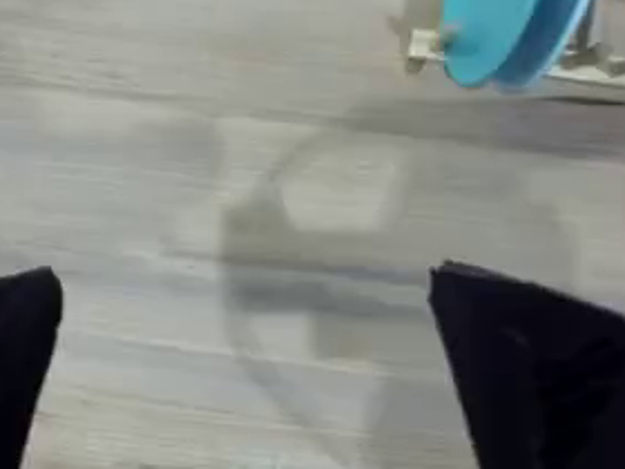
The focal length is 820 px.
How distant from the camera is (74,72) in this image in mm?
478

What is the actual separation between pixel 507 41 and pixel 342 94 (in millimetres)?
121

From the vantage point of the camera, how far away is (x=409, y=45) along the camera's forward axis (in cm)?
48.4

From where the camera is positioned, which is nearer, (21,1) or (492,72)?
(492,72)

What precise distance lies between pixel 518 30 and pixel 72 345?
1.021ft

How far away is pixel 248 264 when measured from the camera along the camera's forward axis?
493 mm

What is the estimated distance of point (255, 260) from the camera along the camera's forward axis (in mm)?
493

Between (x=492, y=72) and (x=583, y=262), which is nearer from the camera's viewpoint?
(x=492, y=72)

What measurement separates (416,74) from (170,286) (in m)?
0.194

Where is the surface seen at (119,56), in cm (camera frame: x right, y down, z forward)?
(-11.5, -10.6, 47.9)

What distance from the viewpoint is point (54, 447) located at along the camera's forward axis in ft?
1.639

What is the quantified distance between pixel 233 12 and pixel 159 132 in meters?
0.083

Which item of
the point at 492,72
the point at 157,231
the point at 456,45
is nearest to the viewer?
the point at 492,72

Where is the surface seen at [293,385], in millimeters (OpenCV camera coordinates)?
(-12, 92, 502)

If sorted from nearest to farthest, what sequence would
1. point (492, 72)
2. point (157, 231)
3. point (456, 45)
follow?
point (492, 72)
point (456, 45)
point (157, 231)

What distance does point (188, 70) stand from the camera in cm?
48.1

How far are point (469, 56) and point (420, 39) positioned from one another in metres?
0.049

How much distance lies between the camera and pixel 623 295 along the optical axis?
0.505 metres

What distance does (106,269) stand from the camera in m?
0.490

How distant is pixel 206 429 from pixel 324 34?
25.0 cm

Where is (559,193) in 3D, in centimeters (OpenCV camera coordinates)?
(14.4, -2.5, 49.7)

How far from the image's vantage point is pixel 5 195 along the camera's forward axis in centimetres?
48.3
